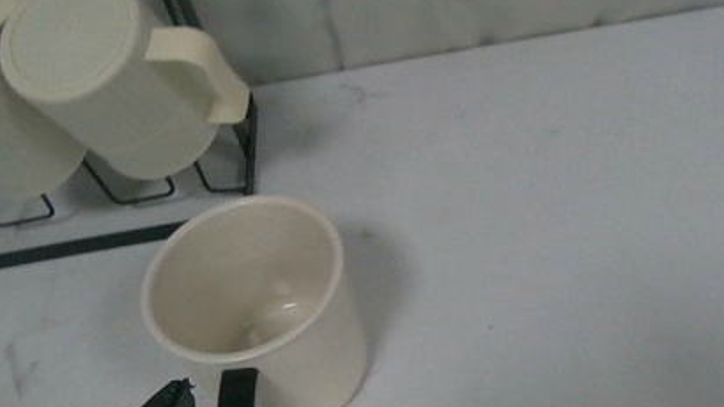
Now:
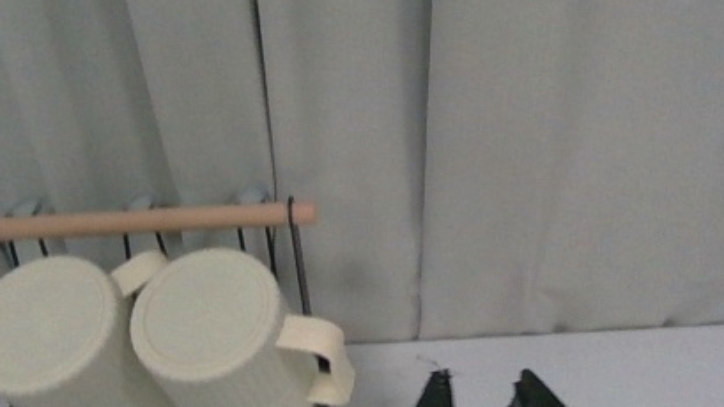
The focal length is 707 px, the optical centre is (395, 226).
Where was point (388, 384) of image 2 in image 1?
[314, 113]
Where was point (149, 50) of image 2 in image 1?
out of view
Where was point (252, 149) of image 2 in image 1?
out of view
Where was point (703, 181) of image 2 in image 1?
out of view
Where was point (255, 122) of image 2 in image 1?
out of view
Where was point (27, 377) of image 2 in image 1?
out of view
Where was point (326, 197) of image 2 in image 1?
out of view
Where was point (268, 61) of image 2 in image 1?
out of view
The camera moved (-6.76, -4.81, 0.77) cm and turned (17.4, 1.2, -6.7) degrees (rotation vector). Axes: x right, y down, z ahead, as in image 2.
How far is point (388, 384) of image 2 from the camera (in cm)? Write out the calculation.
Match in image 1: (314, 113)
Lens distortion: small
With the camera's turn undone = (314, 113) rotated by (-17.4, -1.2, 6.7) degrees = (300, 319)
Disparity in x = 300 − 388 = -88 px
Pixels from centre = 300 − 395 = -95 px
Depth = (focal length × move right − pixels from centre × move ahead) ÷ disparity = (707 × (-6.76) − (-95) × 0.77) ÷ (-88) = (-4779.32 − (-73.15)) ÷ (-88) = -4706.17 ÷ (-88) = 53.5 cm
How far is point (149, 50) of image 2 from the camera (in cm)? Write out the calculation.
Match in image 1: out of view, so can't triangulate
Estimated depth ≈ 39.6 cm
